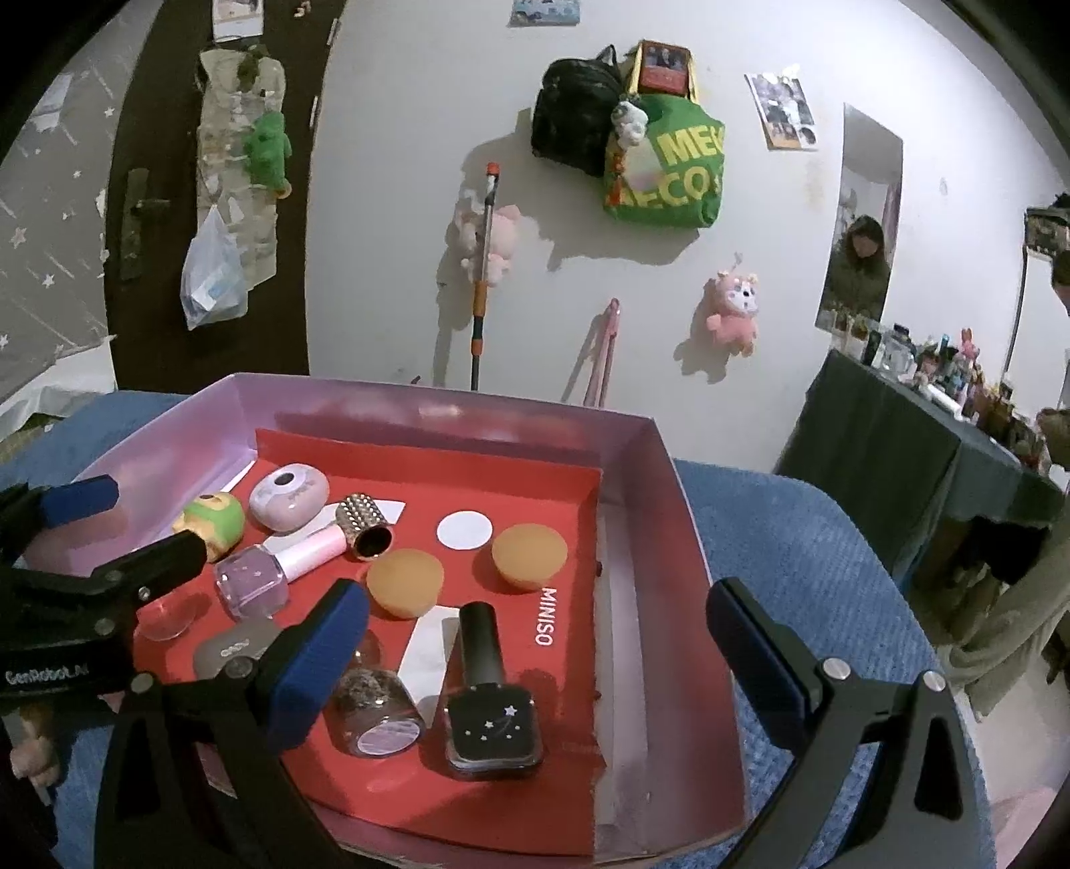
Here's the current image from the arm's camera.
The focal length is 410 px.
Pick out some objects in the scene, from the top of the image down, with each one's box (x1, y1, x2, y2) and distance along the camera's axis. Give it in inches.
1. green tote bag: [604, 94, 724, 228], 29.4 in
2. pink plush toy: [455, 202, 522, 287], 40.1 in
3. pink plush toy: [706, 271, 758, 357], 41.1 in
4. tan round sponge: [492, 523, 568, 591], 7.9 in
5. pink nail polish bottle: [213, 524, 348, 620], 6.2 in
6. tan round sponge: [366, 549, 444, 619], 7.1 in
7. black nail polish bottle: [445, 602, 543, 779], 4.7 in
8. small glass jar: [332, 658, 425, 759], 4.4 in

